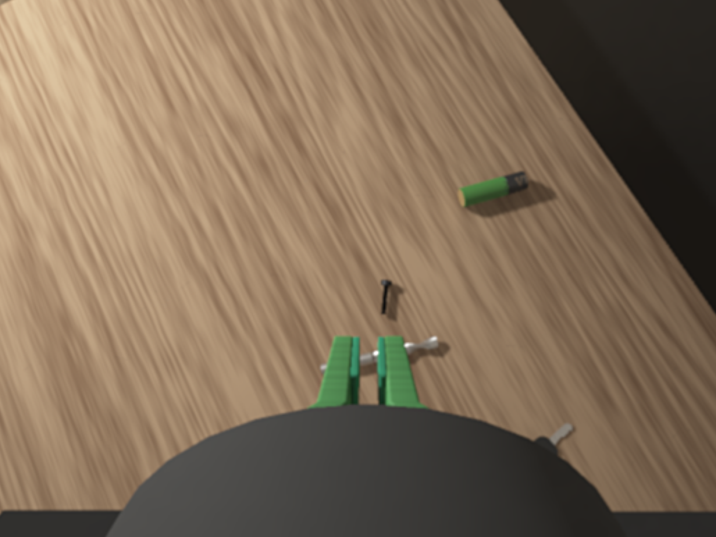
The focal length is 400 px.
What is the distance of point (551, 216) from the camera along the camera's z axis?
42.1 cm

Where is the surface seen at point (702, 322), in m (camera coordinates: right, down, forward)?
(0.353, 0.055, 0.393)

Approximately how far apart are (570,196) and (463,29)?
0.766 ft

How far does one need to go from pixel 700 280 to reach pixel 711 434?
0.359m

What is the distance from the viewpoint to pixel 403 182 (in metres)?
0.439

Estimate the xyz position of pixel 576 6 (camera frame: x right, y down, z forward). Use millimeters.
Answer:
(334, -400, 597)

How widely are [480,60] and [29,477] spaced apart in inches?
25.84

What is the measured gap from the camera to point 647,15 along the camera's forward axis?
0.504 metres

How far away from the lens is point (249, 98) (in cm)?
46.8

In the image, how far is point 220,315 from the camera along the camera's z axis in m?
0.427

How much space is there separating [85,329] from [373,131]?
0.379m

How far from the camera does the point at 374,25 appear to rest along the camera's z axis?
1.557 feet

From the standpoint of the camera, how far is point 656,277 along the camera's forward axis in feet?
1.323

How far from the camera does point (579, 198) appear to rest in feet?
1.387
